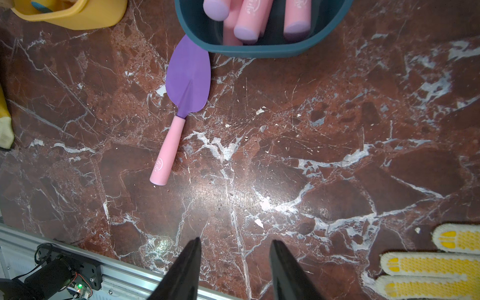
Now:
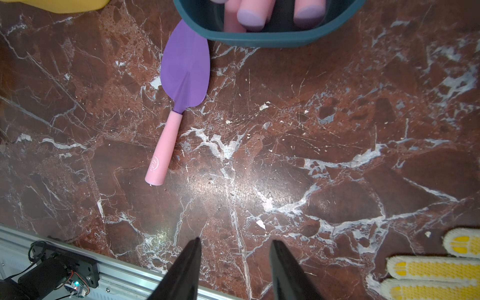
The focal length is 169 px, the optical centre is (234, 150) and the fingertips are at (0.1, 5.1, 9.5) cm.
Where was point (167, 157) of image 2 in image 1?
[170, 159]
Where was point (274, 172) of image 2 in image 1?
[270, 172]
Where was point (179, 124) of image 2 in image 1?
[182, 128]
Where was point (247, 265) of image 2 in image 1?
[246, 264]
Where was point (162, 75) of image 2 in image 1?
[167, 83]
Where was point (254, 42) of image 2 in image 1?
[249, 54]
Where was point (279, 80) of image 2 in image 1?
[273, 87]
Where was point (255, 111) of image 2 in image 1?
[252, 115]
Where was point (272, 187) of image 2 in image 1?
[269, 186]
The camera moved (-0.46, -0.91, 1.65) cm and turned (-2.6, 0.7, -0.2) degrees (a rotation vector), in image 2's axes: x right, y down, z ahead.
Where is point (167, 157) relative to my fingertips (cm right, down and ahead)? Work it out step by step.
In image 1: (170, 159)
Lens distortion: small
Corrected for the turn = (170, 159) rotated by (2.6, -0.7, 0.2) degrees = (168, 151)
Disparity in y = 151 - 157 = -6 px, too small to triangulate
Estimated depth: about 23.9 cm
Right of the camera = (x - centre x) * depth / focal length = (167 - 234) * 23.9 / 169 = -9.5 cm
Down from the camera = (y - centre y) * depth / focal length = (157 - 150) * 23.9 / 169 = 1.0 cm
From the fingertips = (right, down, depth) - fingertips = (-9.5, 1.0, 23.9) - (0.1, 5.1, 9.5) = (-9.6, -4.1, 14.4) cm
Between the fingers? no
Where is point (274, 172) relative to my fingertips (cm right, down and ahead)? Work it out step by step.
In image 1: (270, 172)
Lens distortion: small
Corrected for the turn = (270, 172) rotated by (2.6, -0.7, 0.2) degrees = (268, 164)
Disparity in y = 164 - 172 = -8 px, too small to triangulate
Estimated depth: about 23.2 cm
Right of the camera: about 5.4 cm
Down from the camera: about 2.8 cm
From the fingertips = (right, down, depth) - fingertips = (5.4, 2.8, 23.2) - (0.1, 5.1, 9.5) = (5.3, -2.3, 13.7) cm
Between the fingers? no
